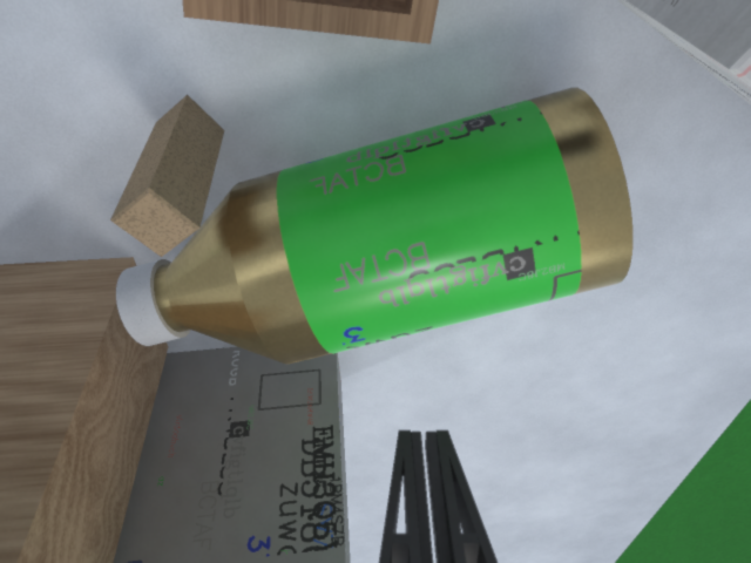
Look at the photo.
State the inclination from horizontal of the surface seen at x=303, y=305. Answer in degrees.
17
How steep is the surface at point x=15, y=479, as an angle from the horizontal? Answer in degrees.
90
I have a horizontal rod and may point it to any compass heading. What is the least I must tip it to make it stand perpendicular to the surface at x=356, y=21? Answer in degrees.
90
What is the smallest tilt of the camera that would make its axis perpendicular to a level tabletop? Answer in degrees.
42
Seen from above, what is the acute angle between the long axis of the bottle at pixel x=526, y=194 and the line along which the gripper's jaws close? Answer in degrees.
15
